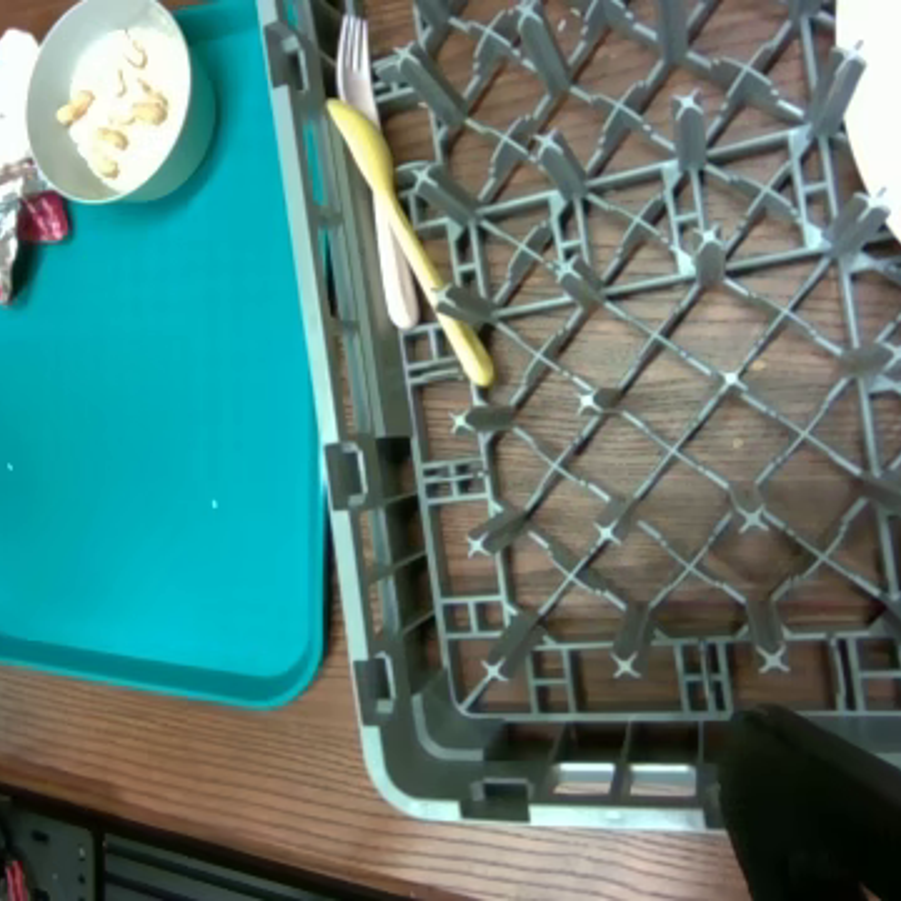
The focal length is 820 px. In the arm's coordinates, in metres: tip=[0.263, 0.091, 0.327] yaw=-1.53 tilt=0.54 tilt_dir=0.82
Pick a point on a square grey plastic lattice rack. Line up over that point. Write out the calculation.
Square grey plastic lattice rack: at (629, 521)
Spot straight below the gripper: (606, 485)
Gap right in the image ≈ 0.010 m
Gap up in the image ≈ -0.017 m
Image right, in the arm's axes = (cos(yaw), sin(yaw)) = (cos(-1.53), sin(-1.53)) = (0.041, -0.999)
Image up, in the arm's axes = (-sin(yaw), cos(yaw)) = (0.999, 0.041)
Move = gap right × image right + gap up × image up = 0.010 × (0.041, -0.999) + (-0.017) × (0.999, 0.041) = (-0.017, -0.011) m
Goal = tip + move = (0.263, 0.091) + (-0.017, -0.011) = (0.246, 0.080) m
Distance to move = √((-0.017)² + (-0.011)²) = 0.02025 m
Lined up already (within 0.02 m)? 0.02025 ≥ 0.02, so no
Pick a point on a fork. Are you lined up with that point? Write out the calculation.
Fork: at (356, 91)
Spot straight below the gripper: (606, 485)
Gap right in the image ≈ -0.122 m
Gap up in the image ≈ 0.196 m
Image right, in the arm's axes = (cos(yaw), sin(yaw)) = (cos(-1.53), sin(-1.53)) = (0.041, -0.999)
Image up, in the arm's axes = (-sin(yaw), cos(yaw)) = (0.999, 0.041)
Move = gap right × image right + gap up × image up = -0.122 × (0.041, -0.999) + 0.196 × (0.999, 0.041) = (0.191, 0.130) m
Goal = tip + move = (0.263, 0.091) + (0.191, 0.130) = (0.454, 0.221) m
Distance to move = √(0.191² + 0.130²) = 0.231 m
Lined up (within 0.02 m)? 0.231 ≥ 0.02, so no
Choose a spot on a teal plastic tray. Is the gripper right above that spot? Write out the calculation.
Teal plastic tray: at (133, 491)
Spot straight below the gripper: (606, 485)
Gap right in the image ≈ -0.291 m
Gap up in the image ≈ -0.018 m
Image right, in the arm's axes = (cos(yaw), sin(yaw)) = (cos(-1.53), sin(-1.53)) = (0.041, -0.999)
Image up, in the arm's axes = (-sin(yaw), cos(yaw)) = (0.999, 0.041)
Move = gap right × image right + gap up × image up = -0.291 × (0.041, -0.999) + (-0.018) × (0.999, 0.041) = (-0.030, 0.290) m
Goal = tip + move = (0.263, 0.091) + (-0.030, 0.290) = (0.233, 0.381) m
Distance to move = √((-0.030)² + 0.290²) = 0.292 m
Lined up (within 0.02 m)? 0.292 ≥ 0.02, so no
